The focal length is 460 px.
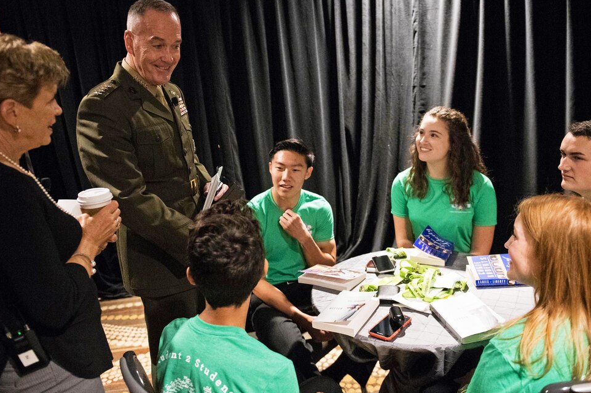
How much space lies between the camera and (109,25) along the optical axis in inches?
149

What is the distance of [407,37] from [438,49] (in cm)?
35

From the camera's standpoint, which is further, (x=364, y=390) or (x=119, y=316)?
(x=119, y=316)

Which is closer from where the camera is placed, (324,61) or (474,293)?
(474,293)

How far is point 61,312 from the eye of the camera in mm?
1084

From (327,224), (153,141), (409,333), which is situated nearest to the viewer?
(409,333)

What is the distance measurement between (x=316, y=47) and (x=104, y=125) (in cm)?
265

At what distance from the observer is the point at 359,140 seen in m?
4.24

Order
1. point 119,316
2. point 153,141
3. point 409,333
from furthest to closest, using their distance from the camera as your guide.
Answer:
point 119,316 > point 153,141 > point 409,333

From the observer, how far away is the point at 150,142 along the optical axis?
1901 millimetres

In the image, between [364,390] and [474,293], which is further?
[364,390]

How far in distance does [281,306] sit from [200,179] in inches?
29.3

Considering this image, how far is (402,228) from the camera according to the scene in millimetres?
2711

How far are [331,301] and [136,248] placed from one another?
2.86 feet

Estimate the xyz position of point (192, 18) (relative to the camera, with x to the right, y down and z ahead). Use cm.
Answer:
(-88, -153, 390)

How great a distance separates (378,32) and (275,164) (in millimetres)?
2074

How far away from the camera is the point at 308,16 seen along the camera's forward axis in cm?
398

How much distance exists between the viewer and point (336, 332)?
1.65 meters

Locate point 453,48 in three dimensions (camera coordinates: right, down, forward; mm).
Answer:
(1179, -1108, 3378)

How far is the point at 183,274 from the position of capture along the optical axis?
2067 millimetres

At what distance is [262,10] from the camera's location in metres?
3.95

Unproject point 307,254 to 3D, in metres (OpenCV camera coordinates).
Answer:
(0.06, 0.30, 2.37)

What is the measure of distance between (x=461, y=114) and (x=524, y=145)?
0.88m
